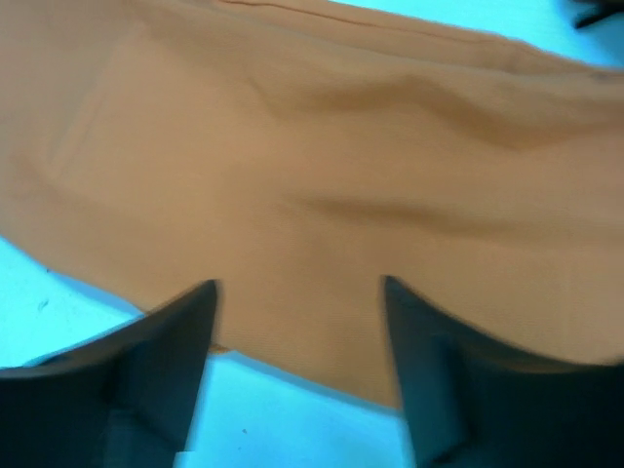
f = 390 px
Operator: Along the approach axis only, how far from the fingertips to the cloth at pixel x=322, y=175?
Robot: approx. 4.9 inches
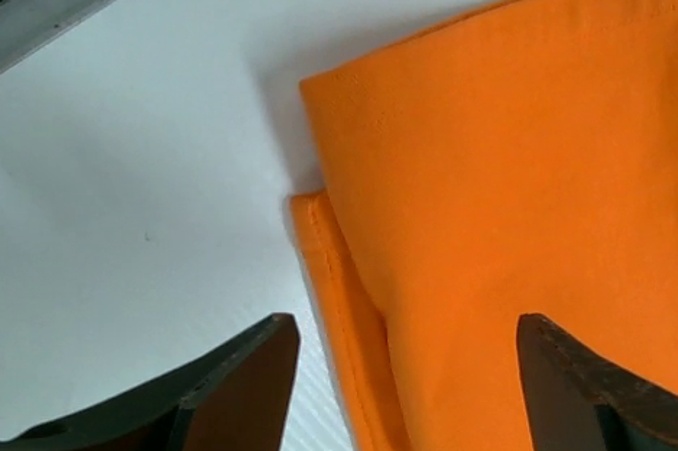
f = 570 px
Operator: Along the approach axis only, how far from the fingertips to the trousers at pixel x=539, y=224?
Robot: approx. 3.2 inches
